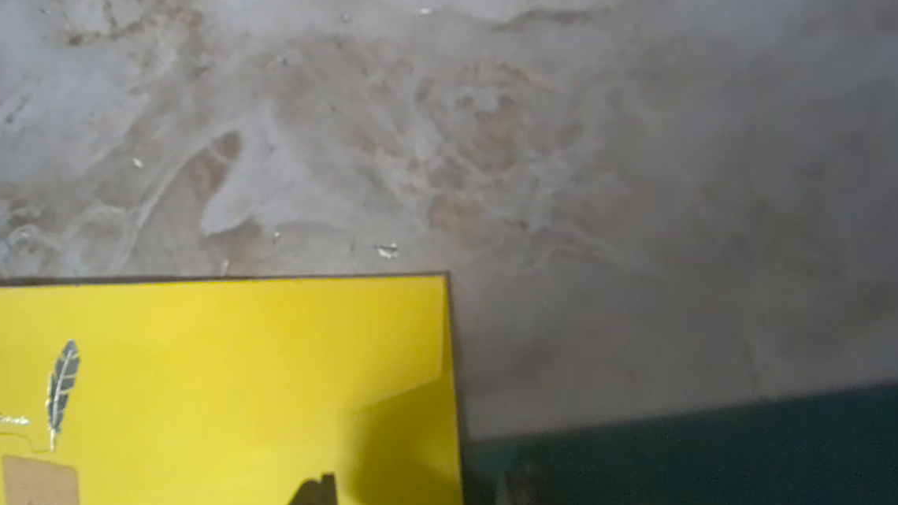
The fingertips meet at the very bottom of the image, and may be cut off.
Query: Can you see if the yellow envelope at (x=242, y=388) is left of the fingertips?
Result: Yes
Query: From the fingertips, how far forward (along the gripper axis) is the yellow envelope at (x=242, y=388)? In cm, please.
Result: 1.9 cm
